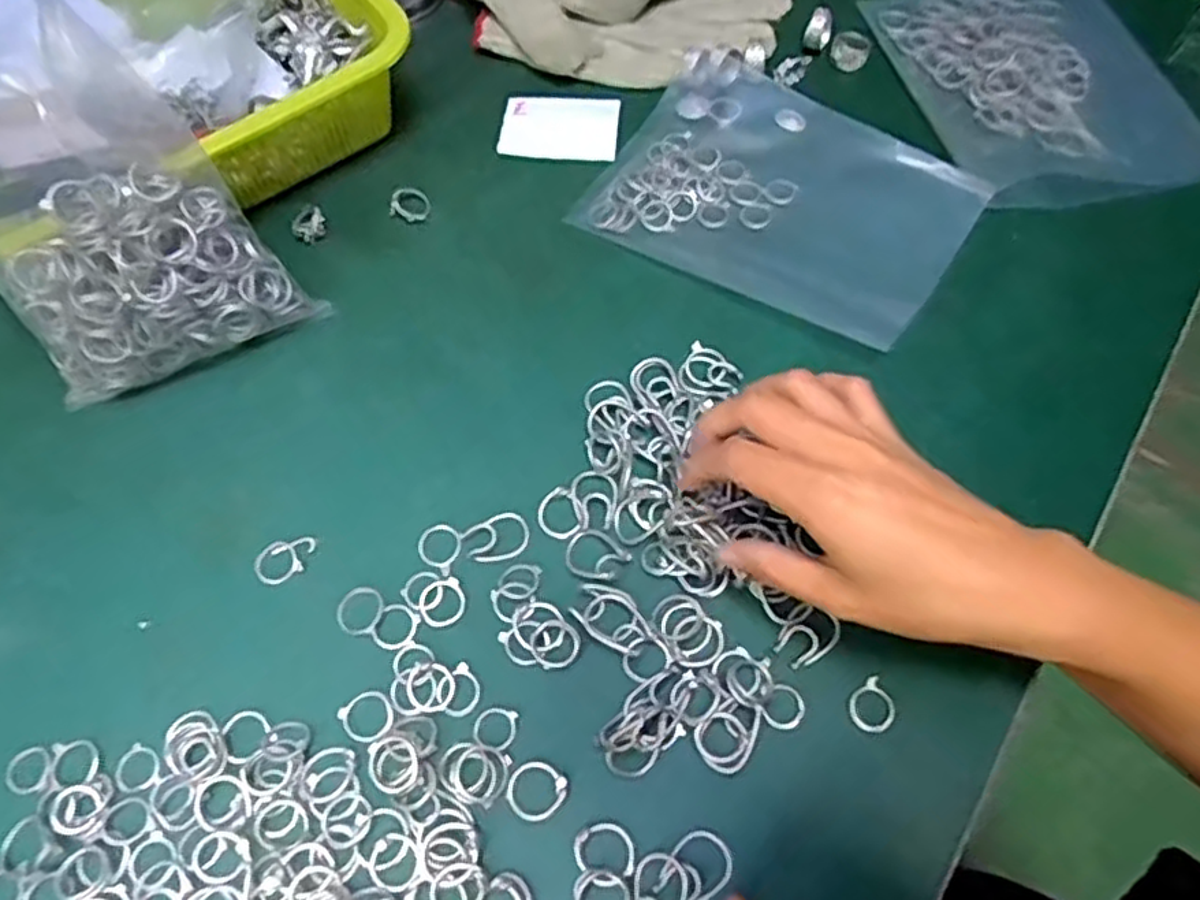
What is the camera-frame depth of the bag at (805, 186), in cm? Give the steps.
Opposite edges: (632, 136), (939, 284)
Real size across the view ≈ 19.6 cm
Apparent size = √((939 - 632)² + (284 - 136)²) = 341 px
Focal length ≈ 810 px
Distance = focal length · real size / apparent size = 810 · 19.6 / 341 = 46.6 cm
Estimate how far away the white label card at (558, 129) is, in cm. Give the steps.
Opposite edges: (500, 127), (618, 132)
Real size across the view ≈ 7.4 cm
Apparent size = √((618 - 500)² + (132 - 127)²) = 118 px
Distance = focal length · real size / apparent size = 810 · 7.4 / 118 = 50.8 cm
